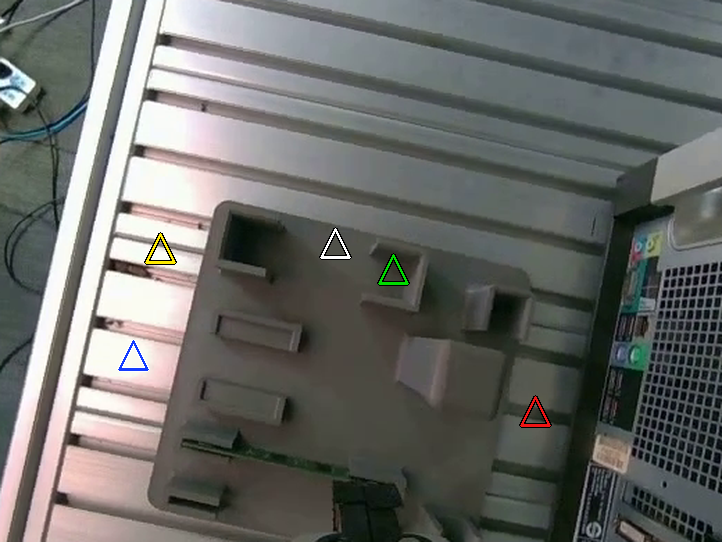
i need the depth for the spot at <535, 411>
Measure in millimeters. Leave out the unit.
378
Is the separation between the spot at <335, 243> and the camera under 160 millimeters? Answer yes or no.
No
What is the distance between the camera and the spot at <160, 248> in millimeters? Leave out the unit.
365
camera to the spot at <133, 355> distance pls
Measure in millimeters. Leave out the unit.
357
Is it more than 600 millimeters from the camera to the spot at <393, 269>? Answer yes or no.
No
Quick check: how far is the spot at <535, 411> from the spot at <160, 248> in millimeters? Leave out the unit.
278
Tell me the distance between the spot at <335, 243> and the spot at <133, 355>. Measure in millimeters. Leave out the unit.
154
